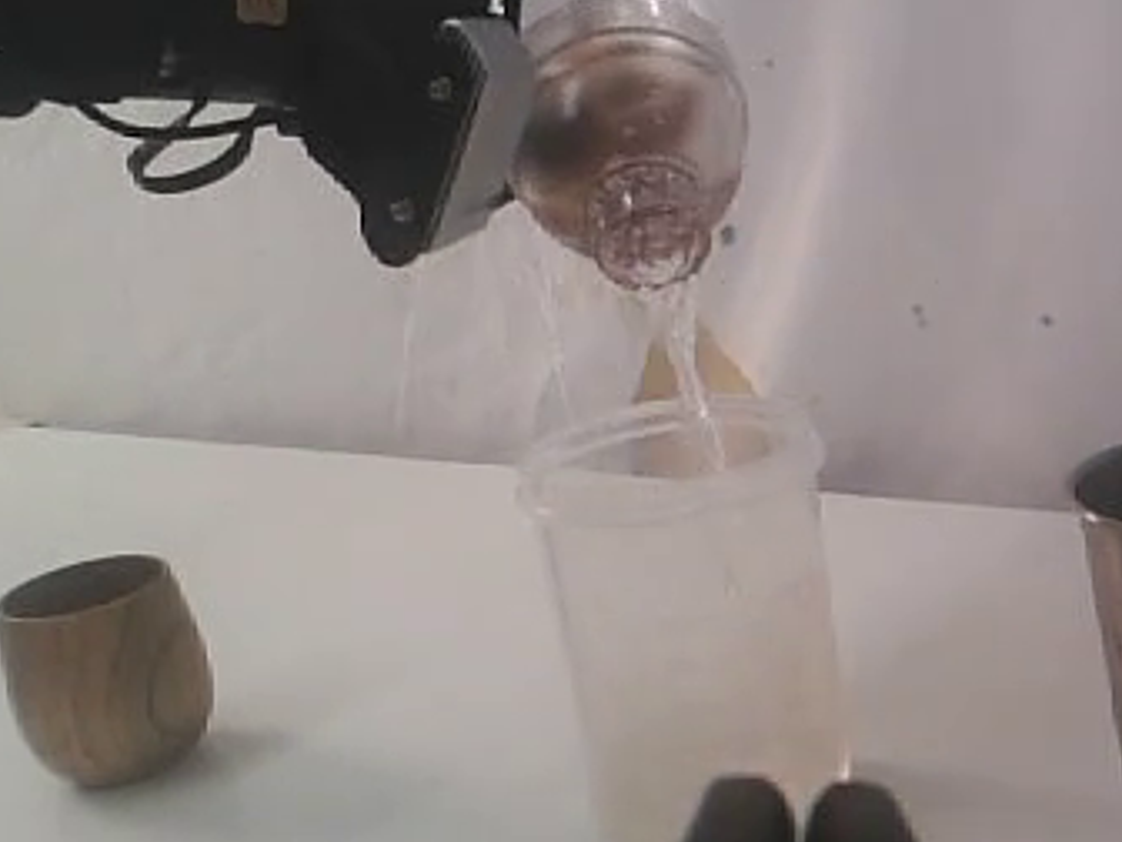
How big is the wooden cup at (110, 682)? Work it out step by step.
Physical size ≈ 9.6 cm
Endpoints: (71, 565), (142, 777)
Size in pixels = sqrt((142 - 71)^2 + (777 - 565)^2) = 224 px
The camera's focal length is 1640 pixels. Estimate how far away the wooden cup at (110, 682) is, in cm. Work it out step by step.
Depth = focal length * physical size / size in pixels = 1640 * 9.6 / 224 = 70.3 cm
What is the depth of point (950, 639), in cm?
71.7
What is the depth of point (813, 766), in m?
0.564
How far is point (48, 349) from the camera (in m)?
1.314
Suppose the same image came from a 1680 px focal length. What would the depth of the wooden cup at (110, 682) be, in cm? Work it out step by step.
Depth = focal length * physical size / size in pixels = 1680 * 9.6 / 224 = 72.0 cm
